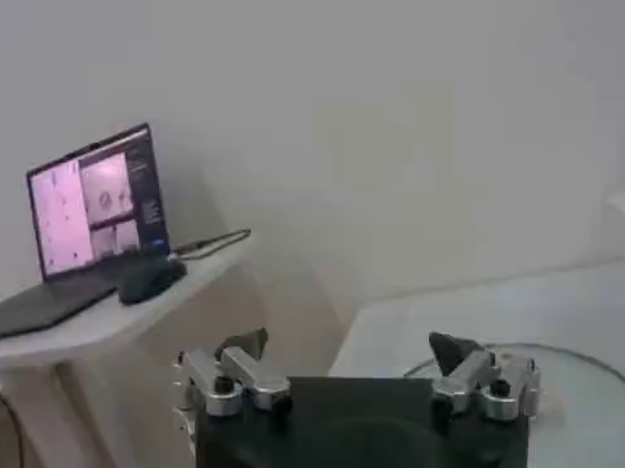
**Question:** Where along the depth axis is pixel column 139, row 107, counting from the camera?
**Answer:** approx. 0.898 metres

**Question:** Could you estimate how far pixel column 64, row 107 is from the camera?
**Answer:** approx. 0.963 metres

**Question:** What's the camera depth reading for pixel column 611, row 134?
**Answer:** approx. 0.611 metres

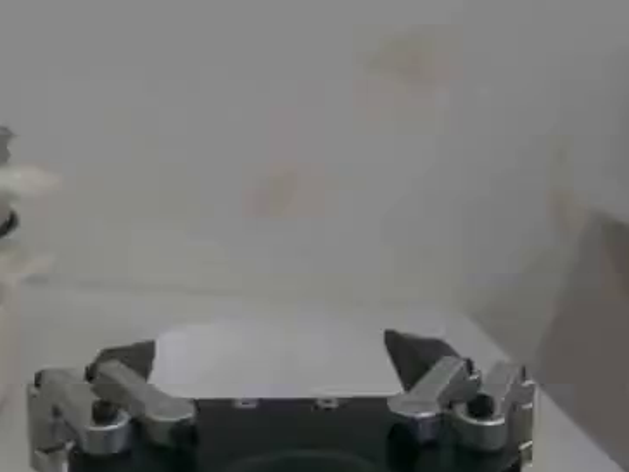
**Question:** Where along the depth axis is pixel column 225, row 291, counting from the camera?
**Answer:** approx. 0.739 metres

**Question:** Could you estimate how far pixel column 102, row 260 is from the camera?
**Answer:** approx. 0.716 metres

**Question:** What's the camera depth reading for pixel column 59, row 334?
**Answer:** approx. 0.575 metres

